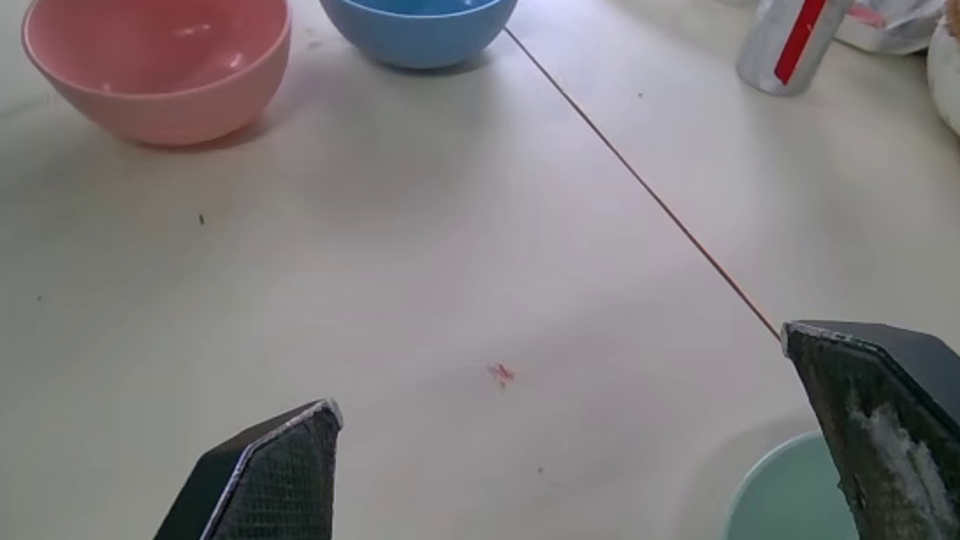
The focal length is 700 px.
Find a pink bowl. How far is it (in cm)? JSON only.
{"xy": [153, 43], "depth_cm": 39.0}
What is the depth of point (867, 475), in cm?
8.1
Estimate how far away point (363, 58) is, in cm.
40.7
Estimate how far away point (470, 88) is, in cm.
41.0
